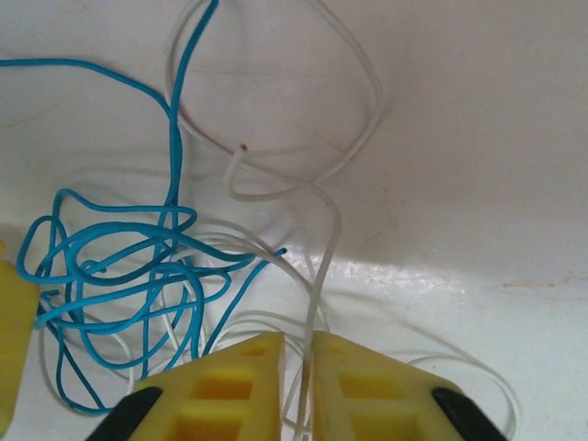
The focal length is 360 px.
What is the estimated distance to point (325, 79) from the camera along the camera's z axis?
9.5 centimetres

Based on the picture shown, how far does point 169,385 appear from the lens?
2.58 inches

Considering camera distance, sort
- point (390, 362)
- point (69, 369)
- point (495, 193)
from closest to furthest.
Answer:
1. point (390, 362)
2. point (495, 193)
3. point (69, 369)

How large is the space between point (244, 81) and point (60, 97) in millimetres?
63

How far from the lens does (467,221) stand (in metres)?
0.101

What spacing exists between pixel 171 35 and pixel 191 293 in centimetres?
8.3

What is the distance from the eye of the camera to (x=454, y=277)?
10.8cm

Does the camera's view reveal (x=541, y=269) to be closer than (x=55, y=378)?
Yes

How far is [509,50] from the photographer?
0.274 ft

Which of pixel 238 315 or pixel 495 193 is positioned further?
pixel 238 315

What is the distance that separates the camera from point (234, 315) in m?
0.132

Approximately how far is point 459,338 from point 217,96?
10.6 centimetres

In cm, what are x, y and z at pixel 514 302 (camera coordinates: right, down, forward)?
(6.7, 2.5, 10.7)

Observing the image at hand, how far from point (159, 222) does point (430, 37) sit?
0.318 ft

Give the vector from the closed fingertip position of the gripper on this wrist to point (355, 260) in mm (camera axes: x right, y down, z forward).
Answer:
(18, -21, 19)

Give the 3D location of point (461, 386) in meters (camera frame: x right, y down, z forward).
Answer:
(0.058, 0.057, 0.123)

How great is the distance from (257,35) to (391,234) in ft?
0.219

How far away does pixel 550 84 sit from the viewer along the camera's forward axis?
0.084m

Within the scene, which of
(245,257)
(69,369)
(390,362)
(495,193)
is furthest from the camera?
(69,369)

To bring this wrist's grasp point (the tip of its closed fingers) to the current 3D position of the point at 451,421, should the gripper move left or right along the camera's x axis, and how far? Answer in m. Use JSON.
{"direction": "right", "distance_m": 0.023}

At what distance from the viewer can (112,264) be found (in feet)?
0.441

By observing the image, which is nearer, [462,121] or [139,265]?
[462,121]

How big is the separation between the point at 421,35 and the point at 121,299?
0.135 metres

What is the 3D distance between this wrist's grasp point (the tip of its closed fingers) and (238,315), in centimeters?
4.3

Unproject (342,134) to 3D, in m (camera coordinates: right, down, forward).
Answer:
(0.014, -0.024, 0.099)

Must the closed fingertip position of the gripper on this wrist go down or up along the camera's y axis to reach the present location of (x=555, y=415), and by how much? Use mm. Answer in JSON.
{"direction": "down", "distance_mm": 31}

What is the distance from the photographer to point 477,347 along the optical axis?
0.116 metres
